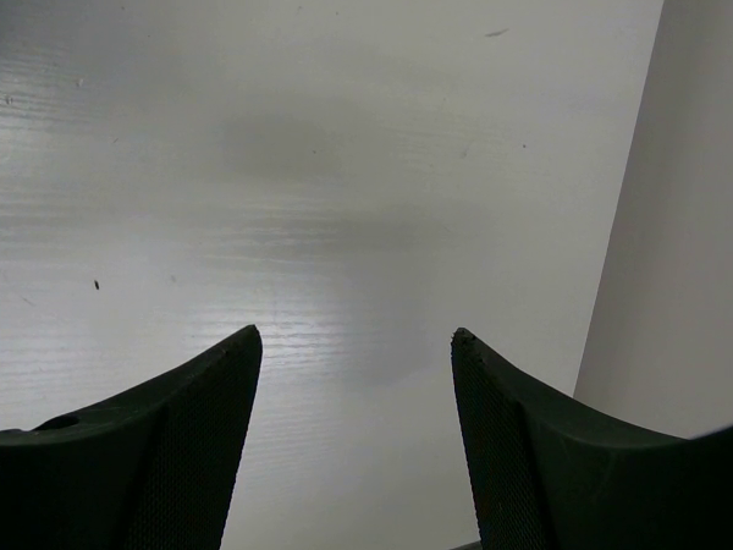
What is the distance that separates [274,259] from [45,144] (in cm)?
9.5

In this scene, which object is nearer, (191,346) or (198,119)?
(198,119)

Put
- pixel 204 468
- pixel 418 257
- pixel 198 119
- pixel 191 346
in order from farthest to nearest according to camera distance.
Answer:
1. pixel 418 257
2. pixel 191 346
3. pixel 198 119
4. pixel 204 468

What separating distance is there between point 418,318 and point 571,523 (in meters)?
0.197

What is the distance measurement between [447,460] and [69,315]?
0.732ft

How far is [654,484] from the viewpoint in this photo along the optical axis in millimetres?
45

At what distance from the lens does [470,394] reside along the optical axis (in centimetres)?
11.4

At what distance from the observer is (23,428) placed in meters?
0.193

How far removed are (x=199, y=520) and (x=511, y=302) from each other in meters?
0.221

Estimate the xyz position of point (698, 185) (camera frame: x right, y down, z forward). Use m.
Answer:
(0.200, -0.054, 0.284)

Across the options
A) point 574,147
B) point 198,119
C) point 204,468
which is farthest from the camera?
point 574,147

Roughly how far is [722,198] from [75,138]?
0.326 metres

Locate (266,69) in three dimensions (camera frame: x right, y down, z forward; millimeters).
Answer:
(-40, -83, 193)

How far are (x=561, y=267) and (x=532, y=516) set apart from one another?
9.48 inches

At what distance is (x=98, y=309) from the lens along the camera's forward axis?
0.633 ft

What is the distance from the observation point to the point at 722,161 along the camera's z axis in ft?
0.891

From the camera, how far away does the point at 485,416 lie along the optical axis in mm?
100

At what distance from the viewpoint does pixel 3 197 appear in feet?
0.558

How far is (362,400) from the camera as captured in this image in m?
0.258

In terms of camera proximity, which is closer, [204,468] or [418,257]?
[204,468]

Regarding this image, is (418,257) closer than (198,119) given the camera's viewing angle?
No

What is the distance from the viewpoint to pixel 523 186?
260 millimetres

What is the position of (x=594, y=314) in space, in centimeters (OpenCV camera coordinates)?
(15.2, 2.6, 31.6)
